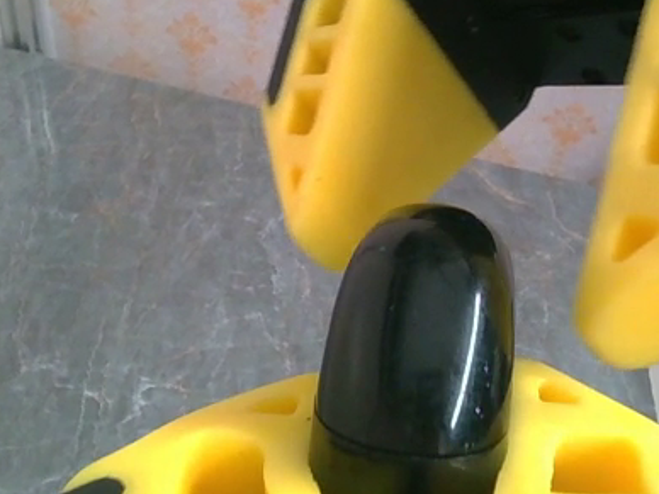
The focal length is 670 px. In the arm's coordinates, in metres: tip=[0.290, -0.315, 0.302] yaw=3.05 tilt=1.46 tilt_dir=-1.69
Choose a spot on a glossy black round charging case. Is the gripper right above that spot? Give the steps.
Glossy black round charging case: pixel (413, 336)
Where the gripper would land: (406, 406)
Error right in the picture ≈ -0.005 m
Error up in the picture ≈ -0.013 m, after correcting for the viewing angle (in raw pixels, the point is above the landing spot)
Picture right, in the arm's axes = (cos(yaw), sin(yaw)) = (cos(3.05), sin(3.05)) = (-0.996, 0.091)
Picture up, in the arm's axes = (-sin(yaw), cos(yaw)) = (-0.091, -0.996)
Move = error right × picture right + error up × picture up = -0.005 × (-0.996, 0.091) + (-0.013) × (-0.091, -0.996) = (0.006, 0.012) m
Target = tip + move = (0.290, -0.315) + (0.006, 0.012) = (0.296, -0.303) m
Length of the move = √(0.006² + 0.012²) = 0.013 m
Lined up (within 0.02 m)? 0.013 < 0.02, so yes
